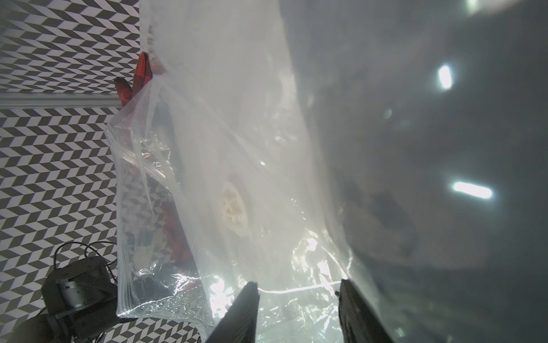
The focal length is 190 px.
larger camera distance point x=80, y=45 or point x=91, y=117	Point x=91, y=117.
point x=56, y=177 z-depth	571 mm.
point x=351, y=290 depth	80 mm.
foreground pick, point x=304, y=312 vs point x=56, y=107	Point x=304, y=312.
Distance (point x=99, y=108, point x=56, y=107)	96 mm.
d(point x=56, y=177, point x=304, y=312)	805 mm.
